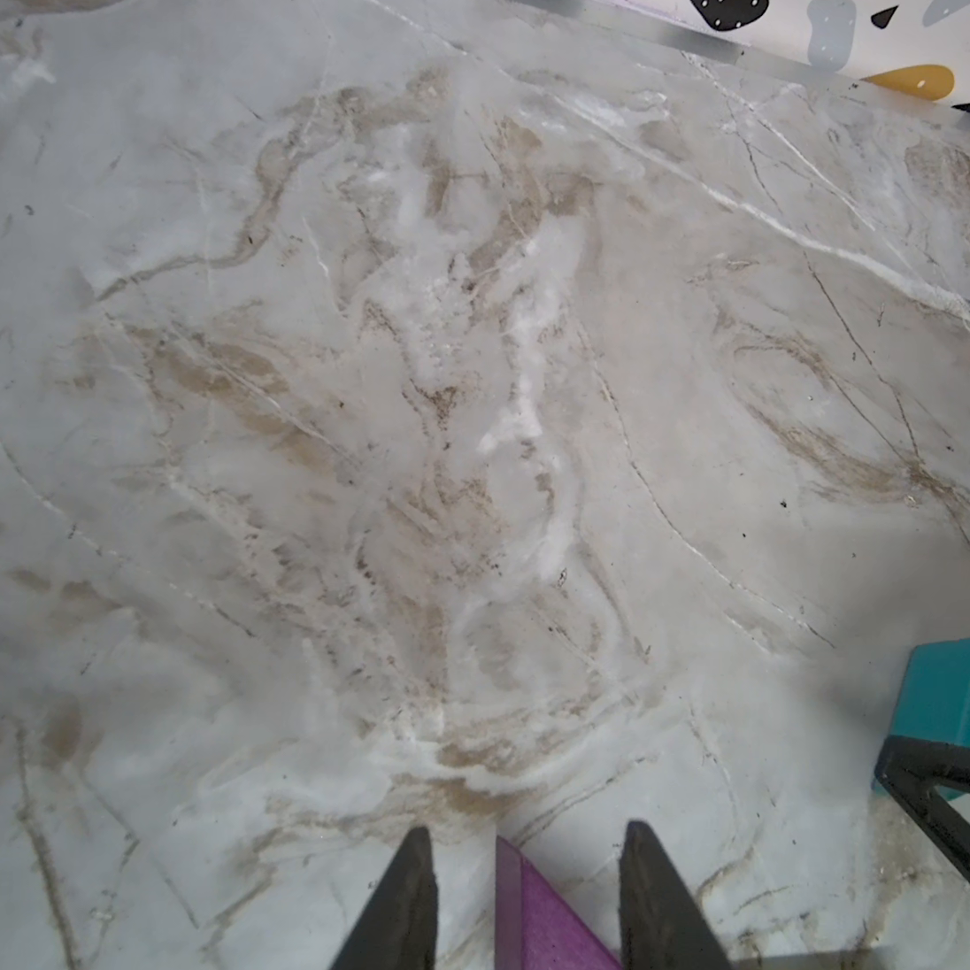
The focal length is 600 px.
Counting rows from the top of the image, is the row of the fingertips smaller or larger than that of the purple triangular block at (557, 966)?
smaller

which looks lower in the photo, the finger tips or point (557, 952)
point (557, 952)

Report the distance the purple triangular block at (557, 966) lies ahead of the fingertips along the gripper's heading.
approx. 2.1 cm

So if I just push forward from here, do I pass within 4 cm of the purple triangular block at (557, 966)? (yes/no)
no

